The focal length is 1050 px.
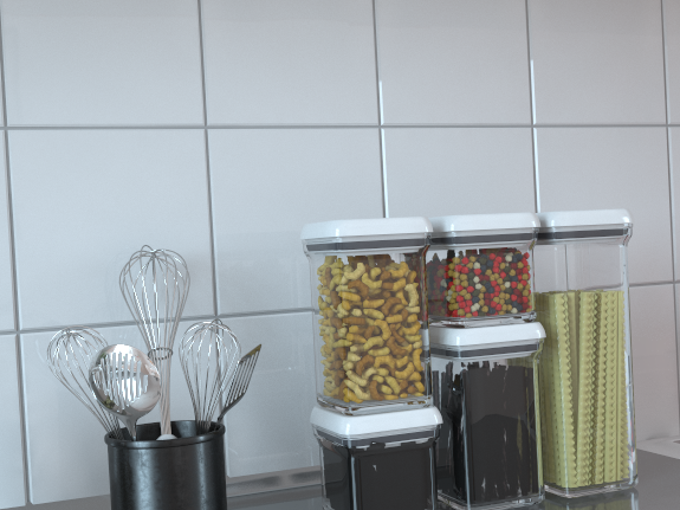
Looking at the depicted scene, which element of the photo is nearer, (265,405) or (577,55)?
(265,405)

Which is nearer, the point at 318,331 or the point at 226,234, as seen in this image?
the point at 318,331

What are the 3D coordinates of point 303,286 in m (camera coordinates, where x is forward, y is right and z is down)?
(1.07, -0.04, 0.03)

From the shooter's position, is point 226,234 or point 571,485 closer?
point 571,485

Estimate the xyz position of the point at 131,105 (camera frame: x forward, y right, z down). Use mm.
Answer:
(1008, -198, -142)

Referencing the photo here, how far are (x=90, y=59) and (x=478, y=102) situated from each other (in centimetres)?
41

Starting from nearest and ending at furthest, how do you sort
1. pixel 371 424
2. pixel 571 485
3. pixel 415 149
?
pixel 371 424 → pixel 571 485 → pixel 415 149

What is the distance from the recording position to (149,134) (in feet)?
3.32

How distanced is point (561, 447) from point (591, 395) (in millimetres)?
55

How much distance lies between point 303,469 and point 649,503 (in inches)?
13.6

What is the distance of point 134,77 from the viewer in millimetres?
1009

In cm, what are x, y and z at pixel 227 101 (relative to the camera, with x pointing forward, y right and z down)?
(104, -11, -15)

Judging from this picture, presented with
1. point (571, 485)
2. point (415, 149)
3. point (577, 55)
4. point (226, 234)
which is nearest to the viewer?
point (571, 485)

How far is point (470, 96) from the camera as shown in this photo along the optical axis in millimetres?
1142

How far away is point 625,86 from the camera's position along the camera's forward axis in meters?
1.22

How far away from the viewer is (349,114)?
1.09 meters

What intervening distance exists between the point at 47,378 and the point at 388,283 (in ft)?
1.11

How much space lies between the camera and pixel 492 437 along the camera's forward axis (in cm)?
91

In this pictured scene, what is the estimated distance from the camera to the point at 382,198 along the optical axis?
1.11 meters

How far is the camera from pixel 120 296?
100 cm

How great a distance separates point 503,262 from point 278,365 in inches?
10.7

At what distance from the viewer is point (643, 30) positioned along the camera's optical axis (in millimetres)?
1229

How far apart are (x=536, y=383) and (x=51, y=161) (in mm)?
489
